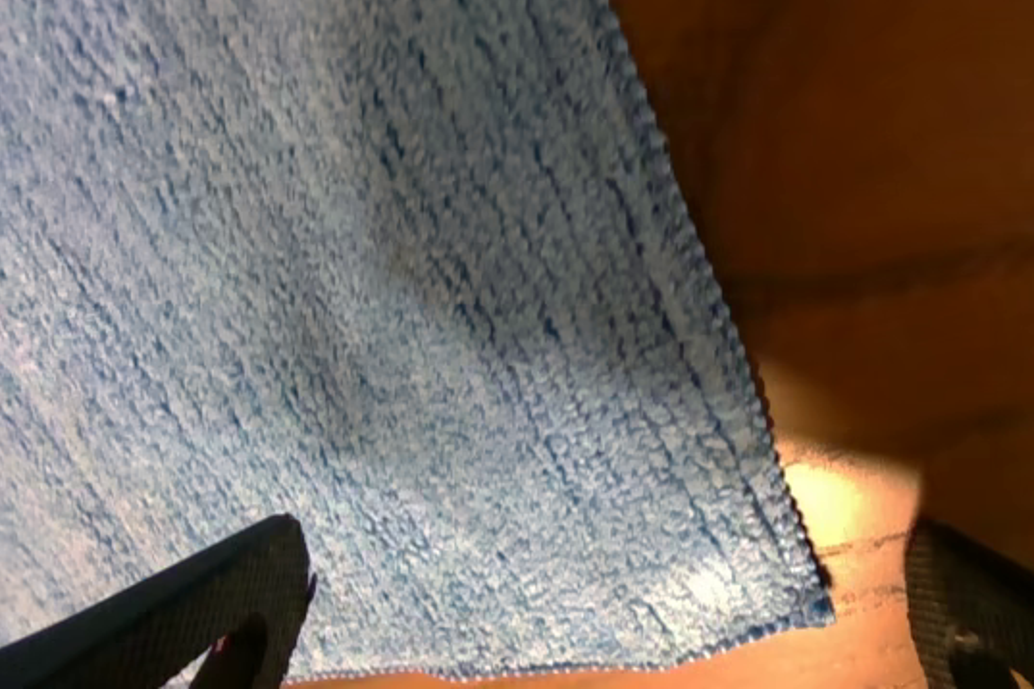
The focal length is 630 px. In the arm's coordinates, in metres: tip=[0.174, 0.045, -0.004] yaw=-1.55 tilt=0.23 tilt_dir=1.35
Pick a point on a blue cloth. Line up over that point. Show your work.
Blue cloth: pixel (362, 322)
Where the gripper would land: (616, 525)
Gap right in the picture ≈ -0.042 m
Gap up in the picture ≈ 0.033 m
Picture right, in the arm's axes = (cos(yaw), sin(yaw)) = (cos(-1.55), sin(-1.55)) = (0.021, -1.000)
Picture up, in the arm's axes = (-sin(yaw), cos(yaw)) = (1.000, 0.021)
Move = gap right × picture right + gap up × picture up = -0.042 × (0.021, -1.000) + 0.033 × (1.000, 0.021) = (0.032, 0.043) m
New position = tip + move = (0.174, 0.045) + (0.032, 0.043) = (0.206, 0.088) m
Length of the move = √(0.032² + 0.043²) = 0.054 m
Lined up to begin with (within 0.02 m)? 0.054 ≥ 0.02, so no
